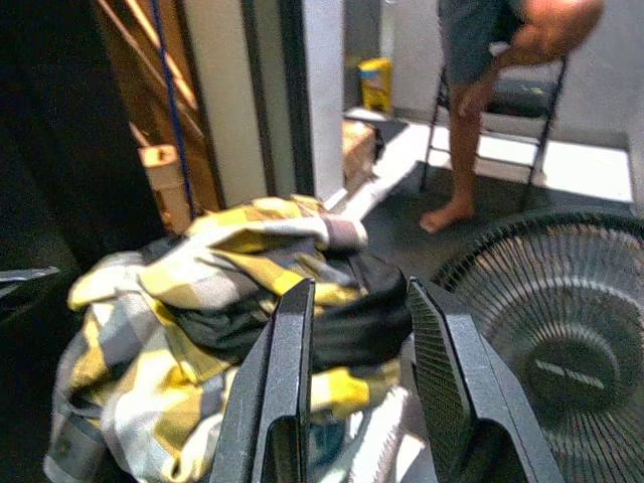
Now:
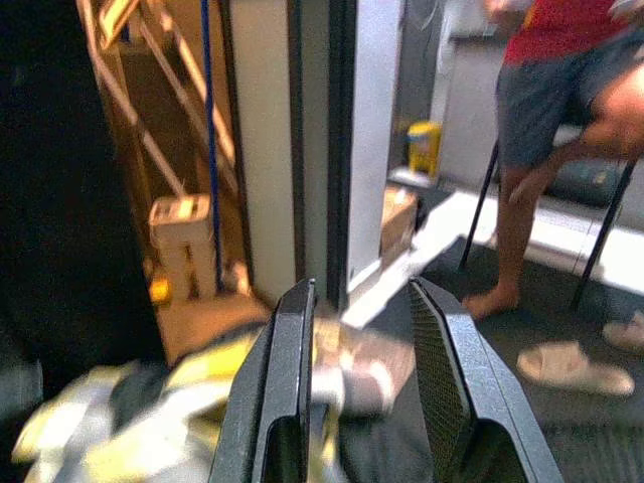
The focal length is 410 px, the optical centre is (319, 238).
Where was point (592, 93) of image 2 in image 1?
[520, 0]
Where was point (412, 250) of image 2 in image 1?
[374, 178]
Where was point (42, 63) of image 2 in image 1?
out of view
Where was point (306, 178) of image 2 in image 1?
[268, 109]
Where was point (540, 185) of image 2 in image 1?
[483, 96]
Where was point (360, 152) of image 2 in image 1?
[316, 81]
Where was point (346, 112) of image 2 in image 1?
[299, 41]
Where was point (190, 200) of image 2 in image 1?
[155, 148]
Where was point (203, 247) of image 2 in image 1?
[174, 191]
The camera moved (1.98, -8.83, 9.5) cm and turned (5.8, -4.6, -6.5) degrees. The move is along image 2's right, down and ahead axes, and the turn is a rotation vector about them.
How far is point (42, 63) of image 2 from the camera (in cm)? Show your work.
Match in image 1: out of view, so can't triangulate
Depth ≈ 33.0 cm
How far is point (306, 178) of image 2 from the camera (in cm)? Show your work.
Match in image 1: (268, 109)
Lens distortion: small
With the camera's turn undone = (268, 109) rotated by (-5.8, 4.6, 6.5) degrees = (314, 151)
Shift in y = 151 - 178 = -27 px
Pixels from centre = 151 - 238 = -87 px
Depth = (focal length · move down - pixels from centre · move ahead) / shift = (410 · (-8.83) - (-87) · 9.5) / (-27) = (-3620.3 - (-826.5)) / (-27) = -2793.8 / (-27) = 103.5 cm
